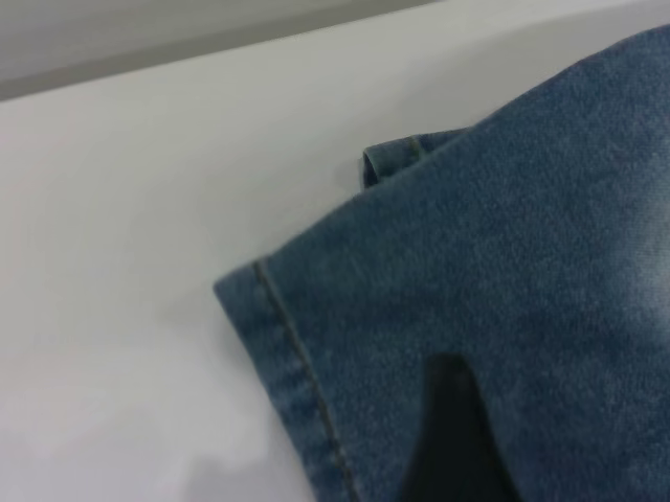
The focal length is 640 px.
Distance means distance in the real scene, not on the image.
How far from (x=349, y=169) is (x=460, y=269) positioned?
78 mm

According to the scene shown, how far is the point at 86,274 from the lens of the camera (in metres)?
0.238

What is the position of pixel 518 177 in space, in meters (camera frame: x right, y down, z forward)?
(0.053, -0.025, 0.194)

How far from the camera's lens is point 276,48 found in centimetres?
26.5

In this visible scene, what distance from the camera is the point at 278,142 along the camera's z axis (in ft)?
0.835

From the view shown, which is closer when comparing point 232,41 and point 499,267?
point 499,267

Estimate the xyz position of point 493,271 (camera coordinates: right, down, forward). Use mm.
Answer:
(45, 4, 191)

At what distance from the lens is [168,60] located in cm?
26.3

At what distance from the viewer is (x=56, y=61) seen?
0.855ft

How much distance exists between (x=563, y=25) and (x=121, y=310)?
212 mm

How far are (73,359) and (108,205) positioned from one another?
5.9 centimetres

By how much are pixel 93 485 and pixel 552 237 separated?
17.0cm

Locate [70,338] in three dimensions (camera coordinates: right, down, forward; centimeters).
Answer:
(-9.7, 2.8, 23.1)

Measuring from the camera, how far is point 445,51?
0.267 metres

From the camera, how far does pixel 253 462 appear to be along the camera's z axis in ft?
0.730

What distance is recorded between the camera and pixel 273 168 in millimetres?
251

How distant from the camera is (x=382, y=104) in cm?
26.0

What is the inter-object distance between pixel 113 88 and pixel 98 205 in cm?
4.9

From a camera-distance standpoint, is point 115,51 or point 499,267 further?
point 115,51

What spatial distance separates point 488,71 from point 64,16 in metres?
0.177
